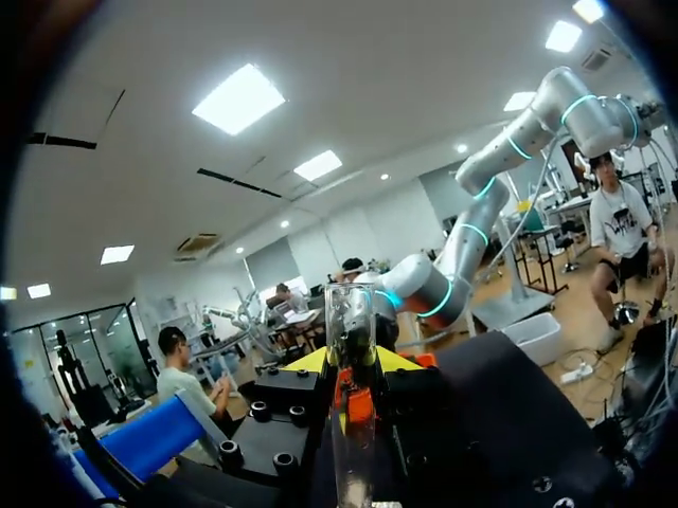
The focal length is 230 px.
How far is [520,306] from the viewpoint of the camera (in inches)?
70.02

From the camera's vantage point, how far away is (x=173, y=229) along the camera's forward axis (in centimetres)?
257.5

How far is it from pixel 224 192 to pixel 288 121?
4.397ft

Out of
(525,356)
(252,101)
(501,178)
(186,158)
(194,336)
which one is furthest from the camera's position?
(501,178)

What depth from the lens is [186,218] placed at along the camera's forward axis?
256.5cm

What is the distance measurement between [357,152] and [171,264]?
4.309m

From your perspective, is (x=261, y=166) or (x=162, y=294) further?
(x=162, y=294)

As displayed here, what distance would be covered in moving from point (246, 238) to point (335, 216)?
219.3 cm

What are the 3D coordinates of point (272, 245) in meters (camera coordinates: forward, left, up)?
(5.709, 2.046, 0.533)

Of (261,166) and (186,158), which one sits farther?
(261,166)

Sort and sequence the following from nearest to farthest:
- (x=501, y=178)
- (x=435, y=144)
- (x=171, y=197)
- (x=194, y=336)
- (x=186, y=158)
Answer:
(x=186, y=158) < (x=171, y=197) < (x=435, y=144) < (x=194, y=336) < (x=501, y=178)

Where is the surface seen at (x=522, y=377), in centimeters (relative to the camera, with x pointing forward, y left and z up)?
(32.8, -36.7, -23.9)

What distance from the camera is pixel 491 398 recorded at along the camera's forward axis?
1.084 ft

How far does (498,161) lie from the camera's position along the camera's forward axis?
43.7 centimetres

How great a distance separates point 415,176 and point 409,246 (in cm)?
171.7

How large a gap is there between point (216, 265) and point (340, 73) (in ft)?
17.924

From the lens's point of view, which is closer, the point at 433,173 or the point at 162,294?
the point at 162,294

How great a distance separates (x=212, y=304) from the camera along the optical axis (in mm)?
4639

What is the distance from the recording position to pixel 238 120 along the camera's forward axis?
1.419m

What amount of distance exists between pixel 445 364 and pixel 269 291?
580.0 centimetres

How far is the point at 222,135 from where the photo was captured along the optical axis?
1.575 metres

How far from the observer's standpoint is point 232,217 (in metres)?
3.371

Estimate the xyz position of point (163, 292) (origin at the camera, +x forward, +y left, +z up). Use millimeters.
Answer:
(3458, 3866, -571)
